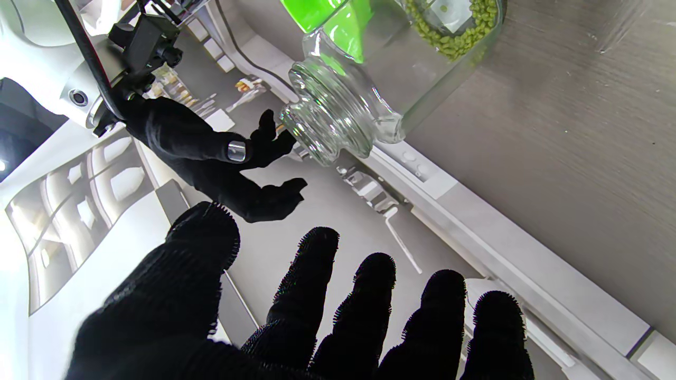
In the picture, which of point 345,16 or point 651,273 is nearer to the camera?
point 345,16

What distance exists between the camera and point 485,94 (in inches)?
11.96

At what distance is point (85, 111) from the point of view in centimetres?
23.6

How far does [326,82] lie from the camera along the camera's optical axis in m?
0.215

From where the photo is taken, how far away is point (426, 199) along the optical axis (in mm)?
525

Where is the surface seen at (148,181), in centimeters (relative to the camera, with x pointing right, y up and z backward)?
(-46.9, 5.1, -74.0)

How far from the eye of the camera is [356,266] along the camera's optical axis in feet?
1.661

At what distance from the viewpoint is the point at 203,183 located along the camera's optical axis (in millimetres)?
278

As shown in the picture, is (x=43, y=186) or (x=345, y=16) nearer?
(x=345, y=16)

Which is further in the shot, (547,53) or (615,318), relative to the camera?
(615,318)

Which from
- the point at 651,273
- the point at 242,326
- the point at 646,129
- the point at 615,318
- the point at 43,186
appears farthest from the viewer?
the point at 43,186

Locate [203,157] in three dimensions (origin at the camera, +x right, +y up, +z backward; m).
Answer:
(-0.102, 0.036, -0.232)

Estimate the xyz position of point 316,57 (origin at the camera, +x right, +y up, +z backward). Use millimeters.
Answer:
(-10, 108, -216)

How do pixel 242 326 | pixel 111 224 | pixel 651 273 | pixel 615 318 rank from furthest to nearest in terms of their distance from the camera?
pixel 111 224 > pixel 242 326 > pixel 615 318 > pixel 651 273

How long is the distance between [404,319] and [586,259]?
257 mm

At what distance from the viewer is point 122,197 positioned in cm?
74.5

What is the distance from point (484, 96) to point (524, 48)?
0.081 metres

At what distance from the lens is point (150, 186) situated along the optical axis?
0.731 metres

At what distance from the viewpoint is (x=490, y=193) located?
46.3cm

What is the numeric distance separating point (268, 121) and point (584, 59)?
0.296 meters

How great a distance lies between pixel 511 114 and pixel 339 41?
199 millimetres

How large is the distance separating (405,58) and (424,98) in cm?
3.6

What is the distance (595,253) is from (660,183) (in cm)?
17.1
